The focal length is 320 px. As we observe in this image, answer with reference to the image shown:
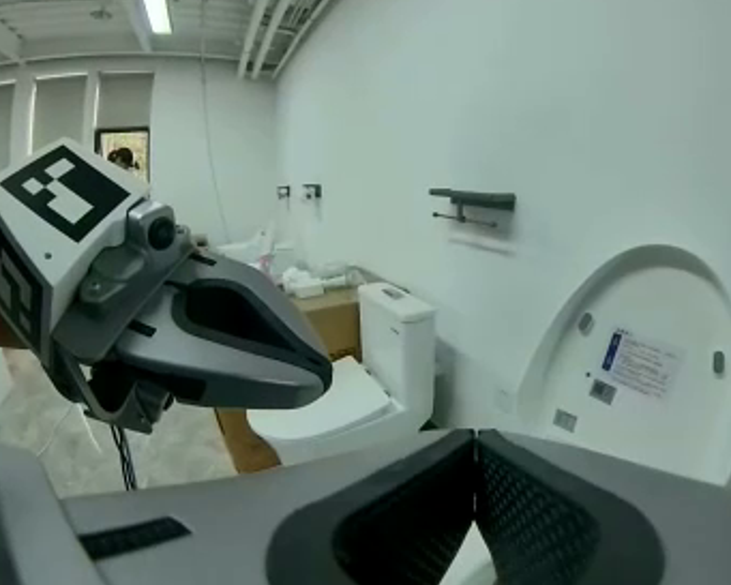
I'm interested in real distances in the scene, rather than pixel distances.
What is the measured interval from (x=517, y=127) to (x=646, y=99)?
0.37 m

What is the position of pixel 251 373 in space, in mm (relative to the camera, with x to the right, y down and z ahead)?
(-53, 37, 156)

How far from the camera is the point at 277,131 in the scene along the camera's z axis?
159.48 inches

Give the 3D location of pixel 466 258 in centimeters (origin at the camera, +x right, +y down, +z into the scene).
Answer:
(33.3, -11.6, 105.8)

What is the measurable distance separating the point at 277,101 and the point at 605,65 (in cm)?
450.2

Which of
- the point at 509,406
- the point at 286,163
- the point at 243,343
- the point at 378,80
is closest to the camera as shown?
the point at 243,343

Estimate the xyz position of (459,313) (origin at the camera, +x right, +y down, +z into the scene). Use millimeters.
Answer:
(329, 79, 1131)

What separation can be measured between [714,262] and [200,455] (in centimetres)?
195.2

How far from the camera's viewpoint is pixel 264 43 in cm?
298.6

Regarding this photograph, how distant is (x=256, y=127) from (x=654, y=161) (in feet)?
15.78

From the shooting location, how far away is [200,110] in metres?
4.04

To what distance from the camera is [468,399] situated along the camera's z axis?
116.0cm

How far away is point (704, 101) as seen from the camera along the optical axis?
327 mm

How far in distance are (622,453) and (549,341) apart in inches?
11.09

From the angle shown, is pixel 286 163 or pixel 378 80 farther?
pixel 286 163

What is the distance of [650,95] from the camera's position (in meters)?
0.42

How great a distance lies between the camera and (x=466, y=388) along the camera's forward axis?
1.17 meters

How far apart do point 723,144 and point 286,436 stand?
50.70 inches

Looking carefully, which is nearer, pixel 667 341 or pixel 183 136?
pixel 667 341

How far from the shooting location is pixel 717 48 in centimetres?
27.1

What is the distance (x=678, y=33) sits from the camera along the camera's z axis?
32.9 centimetres

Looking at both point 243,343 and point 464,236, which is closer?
point 243,343

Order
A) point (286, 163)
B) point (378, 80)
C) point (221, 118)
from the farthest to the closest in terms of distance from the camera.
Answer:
point (221, 118)
point (286, 163)
point (378, 80)
